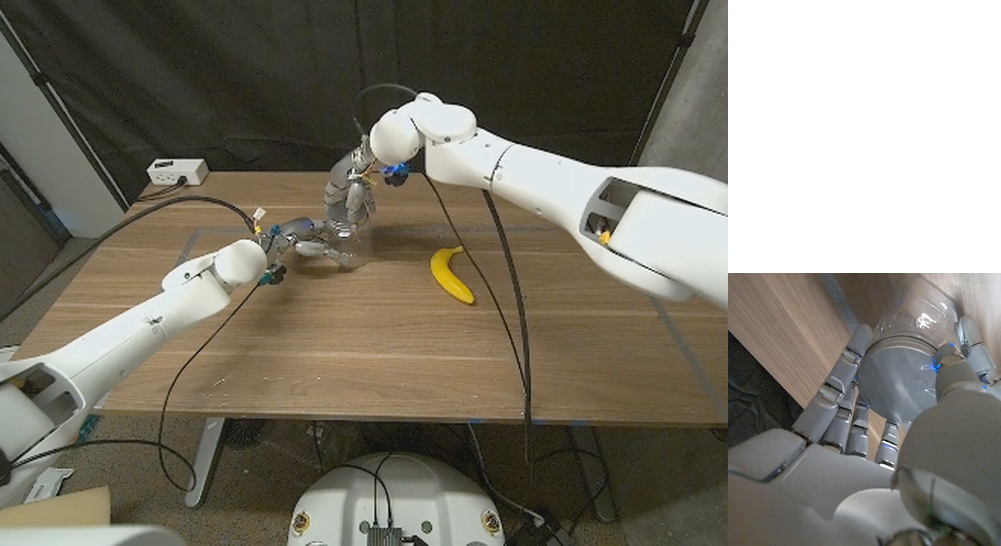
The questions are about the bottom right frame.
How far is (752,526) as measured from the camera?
0.150 ft

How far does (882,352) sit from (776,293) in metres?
0.190

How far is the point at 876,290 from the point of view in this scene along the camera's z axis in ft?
0.676

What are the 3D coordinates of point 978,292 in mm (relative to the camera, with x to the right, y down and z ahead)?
(124, -116, 182)

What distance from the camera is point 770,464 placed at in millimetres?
58

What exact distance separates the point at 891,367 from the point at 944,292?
5.32 inches

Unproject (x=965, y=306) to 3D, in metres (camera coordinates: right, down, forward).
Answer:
(0.116, -0.109, 0.193)

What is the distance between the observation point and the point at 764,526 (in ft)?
0.151

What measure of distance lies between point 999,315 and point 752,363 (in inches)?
16.53

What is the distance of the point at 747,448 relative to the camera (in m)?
0.061

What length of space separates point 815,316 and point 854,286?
6.4cm

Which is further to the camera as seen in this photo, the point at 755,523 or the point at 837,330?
the point at 837,330

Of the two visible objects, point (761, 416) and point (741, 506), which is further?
point (761, 416)

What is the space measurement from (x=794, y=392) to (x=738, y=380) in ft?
0.413

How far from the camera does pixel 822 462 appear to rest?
0.208ft

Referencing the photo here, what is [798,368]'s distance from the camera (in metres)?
0.296

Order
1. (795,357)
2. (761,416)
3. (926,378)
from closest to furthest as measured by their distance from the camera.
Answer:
(926,378) < (795,357) < (761,416)

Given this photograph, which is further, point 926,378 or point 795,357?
point 795,357

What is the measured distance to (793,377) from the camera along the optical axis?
12.18 inches

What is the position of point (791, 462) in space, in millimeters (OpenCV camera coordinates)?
(-27, 18, 63)

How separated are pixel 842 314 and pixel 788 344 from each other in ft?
0.320

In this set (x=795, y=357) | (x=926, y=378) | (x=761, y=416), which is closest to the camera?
(x=926, y=378)

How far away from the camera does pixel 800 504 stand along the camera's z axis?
0.170 feet
